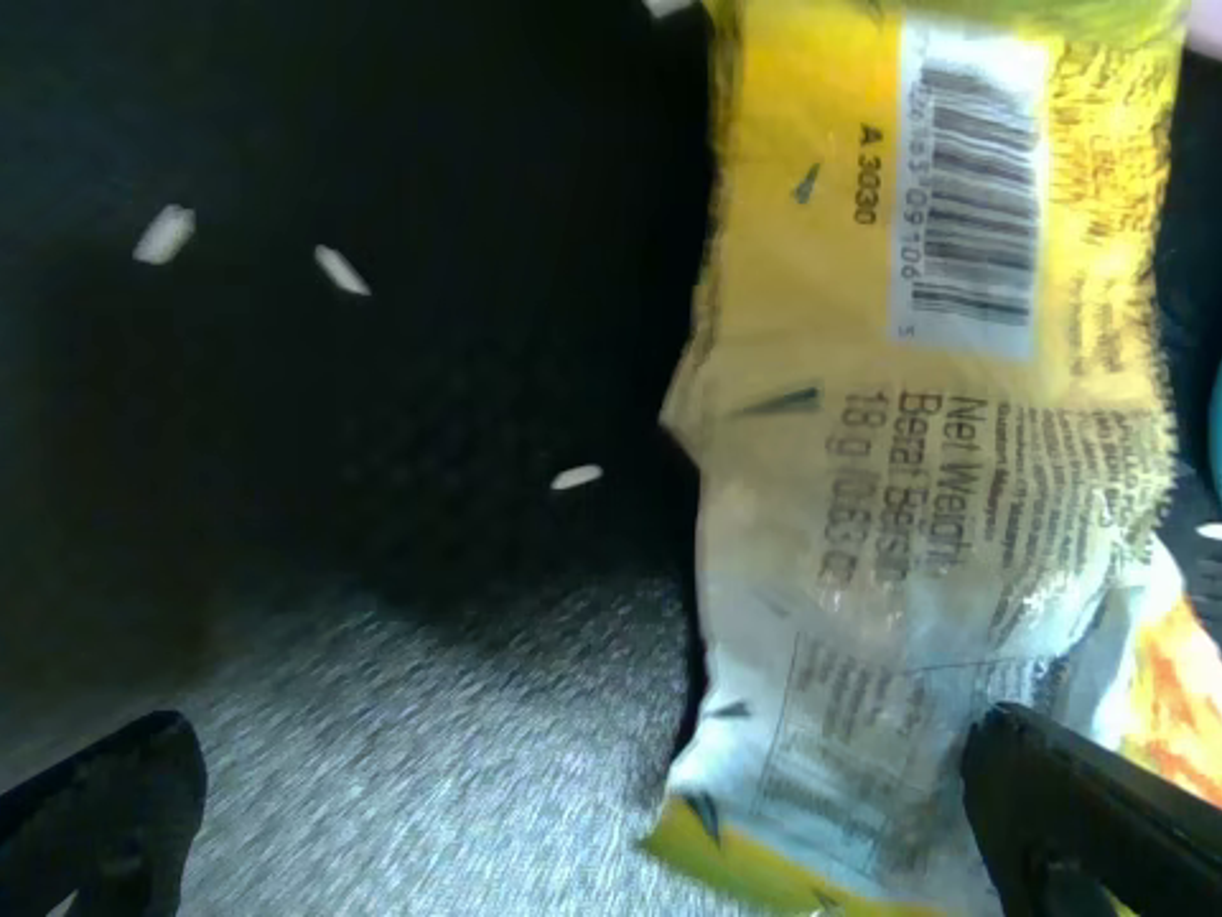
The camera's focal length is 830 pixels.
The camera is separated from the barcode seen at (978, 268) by 8.8 cm.
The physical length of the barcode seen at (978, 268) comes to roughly 2.7 cm.
